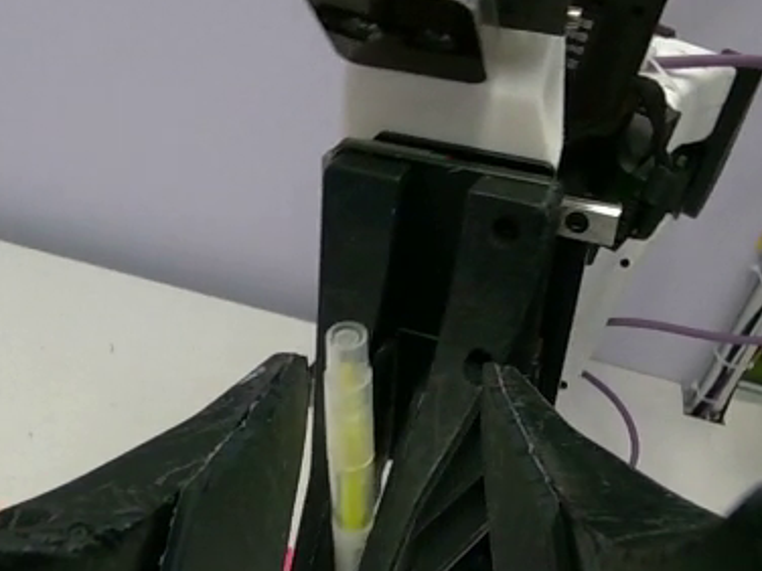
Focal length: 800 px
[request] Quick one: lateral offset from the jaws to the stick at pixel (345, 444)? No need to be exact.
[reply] Left 1 centimeter
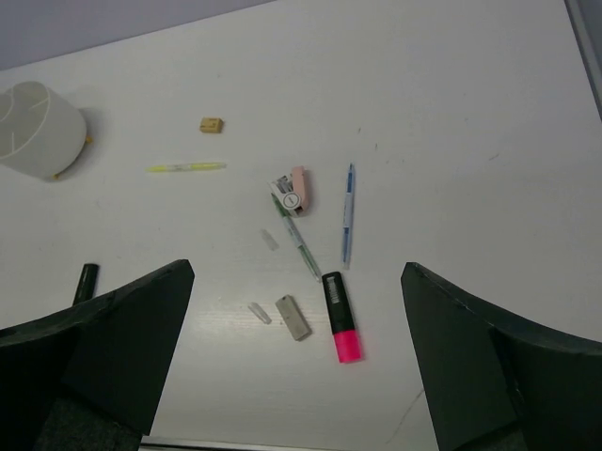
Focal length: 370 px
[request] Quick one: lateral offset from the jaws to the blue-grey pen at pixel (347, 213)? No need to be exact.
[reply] Right 5 centimeters
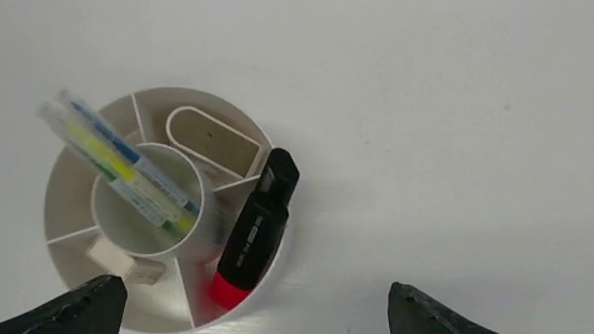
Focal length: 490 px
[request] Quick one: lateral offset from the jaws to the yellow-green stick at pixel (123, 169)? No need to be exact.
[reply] Left 7 centimeters
